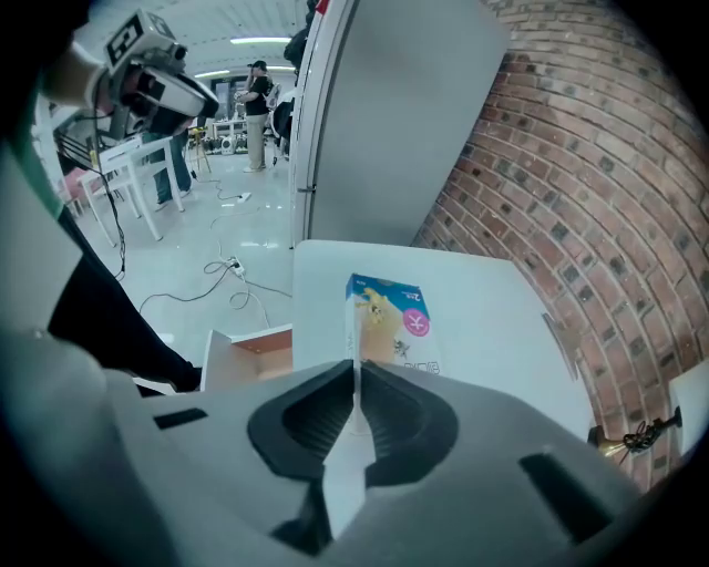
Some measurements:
Work out how far the spot at (213,243) is from the camera's viewpoint. Measure in centimetres. Number only.
Answer:
107.2
Between the spot at (510,309) and the small blue packet located at (389,320), which is nearer the lens?
Answer:
small blue packet located at (389,320)
Please tell me the depth of the spot at (306,207) as seen from the camera. Measure in centimetres. Number only.
Answer:
52.3
Estimate the camera's range to the spot at (491,232). Measure in centimetres. Number only.
Answer:
46.7
